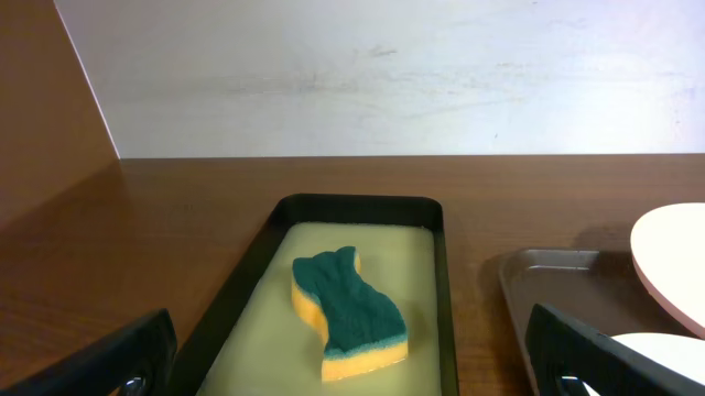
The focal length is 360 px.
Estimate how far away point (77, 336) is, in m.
0.318
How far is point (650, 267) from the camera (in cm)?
31.4
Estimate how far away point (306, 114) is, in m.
0.619
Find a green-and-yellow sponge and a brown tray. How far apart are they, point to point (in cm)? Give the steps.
Green-and-yellow sponge: at (354, 315), depth ≈ 27.6 cm
Brown tray: at (584, 281), depth ≈ 33.5 cm
Difference across the image ≈ 21.8 cm
Depth difference = 33.5 − 27.6 = 5.9 cm
Straight-line distance = √(difference across the image² + depth difference²) = √(21.8² + 5.9²) = 22.6 cm
